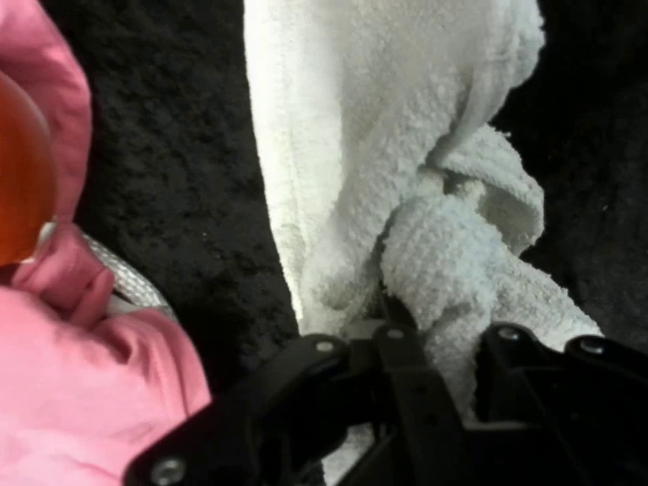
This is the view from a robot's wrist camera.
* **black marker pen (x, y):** Not in view
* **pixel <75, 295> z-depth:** 22.0 centimeters
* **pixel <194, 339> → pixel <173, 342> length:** 6.2 centimeters
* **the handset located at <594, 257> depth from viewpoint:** Not in the image
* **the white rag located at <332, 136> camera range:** 18.2 centimeters
